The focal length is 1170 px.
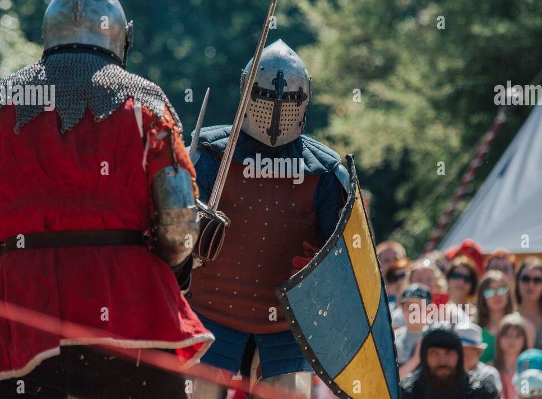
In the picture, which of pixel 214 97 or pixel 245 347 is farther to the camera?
pixel 214 97

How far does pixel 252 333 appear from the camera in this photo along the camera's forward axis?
484 centimetres

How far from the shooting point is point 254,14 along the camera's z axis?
95.3 feet

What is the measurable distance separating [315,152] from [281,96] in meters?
0.28

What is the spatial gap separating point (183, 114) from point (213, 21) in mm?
3884

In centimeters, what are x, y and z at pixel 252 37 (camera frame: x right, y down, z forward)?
(-45, -392, 2833)

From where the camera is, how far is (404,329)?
6951 millimetres

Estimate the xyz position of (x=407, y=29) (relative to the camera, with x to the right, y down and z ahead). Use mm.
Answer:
(2131, -2653, 18344)

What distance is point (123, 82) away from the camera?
3.53 metres

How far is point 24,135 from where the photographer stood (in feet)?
11.2

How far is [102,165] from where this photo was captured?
3.39 metres

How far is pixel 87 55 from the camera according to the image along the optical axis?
3.60 m

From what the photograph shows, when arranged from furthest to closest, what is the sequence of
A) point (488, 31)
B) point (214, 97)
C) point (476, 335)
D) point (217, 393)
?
point (214, 97)
point (488, 31)
point (476, 335)
point (217, 393)

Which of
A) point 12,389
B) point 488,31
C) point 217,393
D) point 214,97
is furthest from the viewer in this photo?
point 214,97

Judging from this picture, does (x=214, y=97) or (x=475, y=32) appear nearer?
(x=475, y=32)

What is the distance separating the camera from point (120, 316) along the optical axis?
3389 millimetres

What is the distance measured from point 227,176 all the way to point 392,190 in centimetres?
1907

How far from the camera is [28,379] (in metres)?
3.36

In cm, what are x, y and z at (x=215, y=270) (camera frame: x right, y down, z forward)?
(-23, 30, 488)

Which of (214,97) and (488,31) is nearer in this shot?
(488,31)

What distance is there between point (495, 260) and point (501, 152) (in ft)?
23.0

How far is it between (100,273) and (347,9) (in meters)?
17.6

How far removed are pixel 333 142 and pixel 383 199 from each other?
9.91 ft
